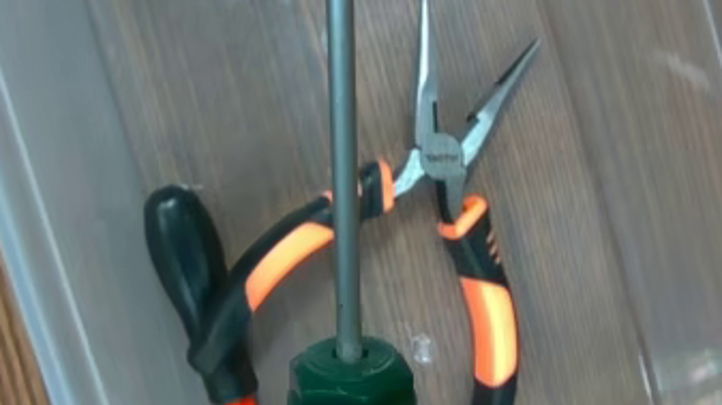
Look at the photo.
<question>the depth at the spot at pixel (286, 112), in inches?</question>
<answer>10.0 in</answer>
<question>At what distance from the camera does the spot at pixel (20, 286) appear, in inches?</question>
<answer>9.8 in</answer>
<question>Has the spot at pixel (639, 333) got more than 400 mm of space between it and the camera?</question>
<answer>no</answer>
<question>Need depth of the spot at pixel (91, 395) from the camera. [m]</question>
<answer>0.252 m</answer>
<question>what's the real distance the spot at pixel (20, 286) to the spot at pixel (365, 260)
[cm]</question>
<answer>12.5 cm</answer>
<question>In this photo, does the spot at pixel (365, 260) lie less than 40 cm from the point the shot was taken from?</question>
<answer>yes</answer>
